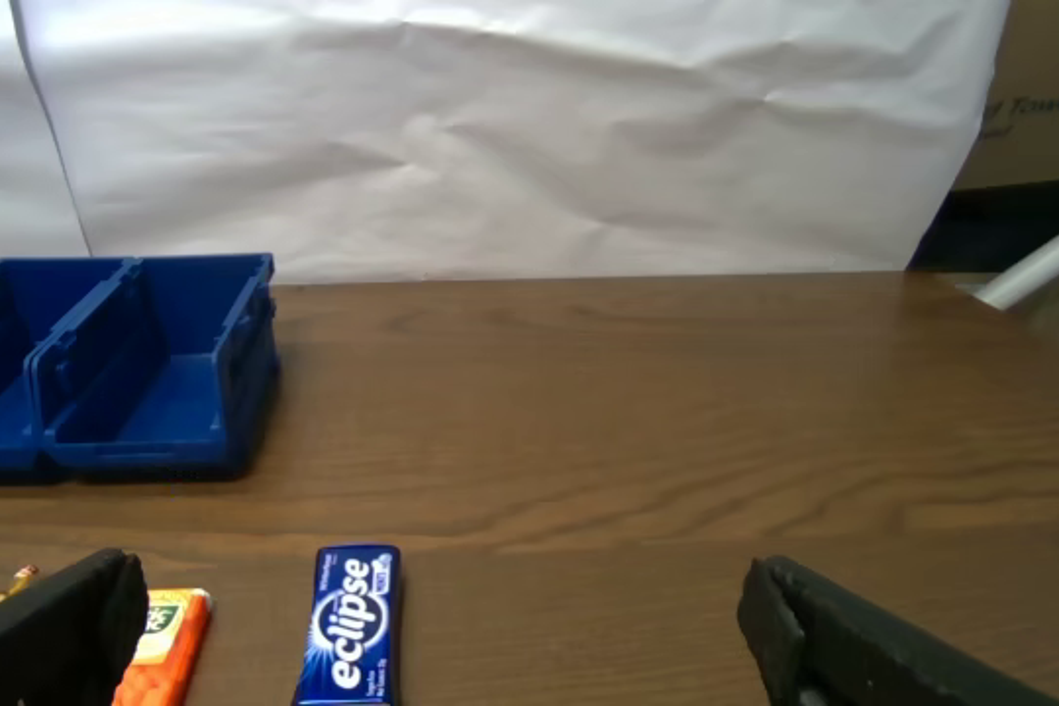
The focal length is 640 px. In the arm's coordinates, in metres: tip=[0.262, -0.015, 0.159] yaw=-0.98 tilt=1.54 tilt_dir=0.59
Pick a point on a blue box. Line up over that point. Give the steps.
Blue box: at (350, 626)
Going straight down, the gripper lands: below the picture
Gap right in the picture ≈ -0.043 m
Gap up in the picture ≈ 0.099 m
Picture right, in the arm's axes = (cos(yaw), sin(yaw)) = (cos(-0.98), sin(-0.98)) = (0.557, -0.830)
Picture up, in the arm's axes = (-sin(yaw), cos(yaw)) = (0.830, 0.557)
Move = gap right × picture right + gap up × picture up = -0.043 × (0.557, -0.830) + 0.099 × (0.830, 0.557) = (0.058, 0.091) m
Target = tip + move = (0.262, -0.015) + (0.058, 0.091) = (0.320, 0.076) m
Length of the move = √(0.058² + 0.091²) = 0.108 m
Lined up already (within 0.02 m)? 0.108 ≥ 0.02, so no
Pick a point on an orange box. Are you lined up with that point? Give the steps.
Orange box: at (171, 628)
Going straight down, the gripper lands: below the picture
Gap right in the picture ≈ -0.120 m
Gap up in the picture ≈ 0.102 m
Picture right, in the arm's axes = (cos(yaw), sin(yaw)) = (cos(-0.98), sin(-0.98)) = (0.557, -0.830)
Picture up, in the arm's axes = (-sin(yaw), cos(yaw)) = (0.830, 0.557)
Move = gap right × picture right + gap up × picture up = -0.120 × (0.557, -0.830) + 0.102 × (0.830, 0.557) = (0.018, 0.156) m
Target = tip + move = (0.262, -0.015) + (0.018, 0.156) = (0.280, 0.141) m
Length of the move = √(0.018² + 0.156²) = 0.157 m
Lined up (within 0.02 m)? 0.157 ≥ 0.02, so no
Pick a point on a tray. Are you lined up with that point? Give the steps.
Tray: at (250, 373)
Going straight down, the gripper lands: below the picture
Gap right in the picture ≈ -0.128 m
Gap up in the picture ≈ 0.263 m
Picture right, in the arm's axes = (cos(yaw), sin(yaw)) = (cos(-0.98), sin(-0.98)) = (0.557, -0.830)
Picture up, in the arm's axes = (-sin(yaw), cos(yaw)) = (0.830, 0.557)
Move = gap right × picture right + gap up × picture up = -0.128 × (0.557, -0.830) + 0.263 × (0.830, 0.557) = (0.147, 0.253) m
Target = tip + move = (0.262, -0.015) + (0.147, 0.253) = (0.409, 0.238) m
Length of the move = √(0.147² + 0.253²) = 0.293 m
Lined up (within 0.02 m)? 0.293 ≥ 0.02, so no
